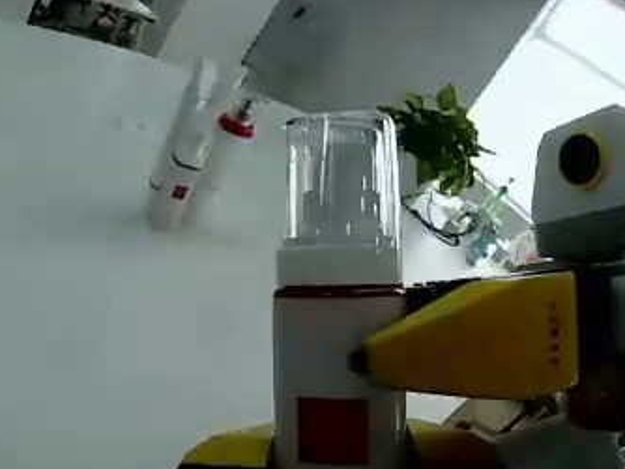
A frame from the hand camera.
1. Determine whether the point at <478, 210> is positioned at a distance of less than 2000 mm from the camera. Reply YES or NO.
YES
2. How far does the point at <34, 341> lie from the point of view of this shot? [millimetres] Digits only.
214
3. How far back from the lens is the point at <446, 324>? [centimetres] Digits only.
6.7
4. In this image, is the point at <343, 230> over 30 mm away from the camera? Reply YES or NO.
YES
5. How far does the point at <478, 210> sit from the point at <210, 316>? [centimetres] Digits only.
112.5
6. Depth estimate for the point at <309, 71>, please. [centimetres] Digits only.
316.4
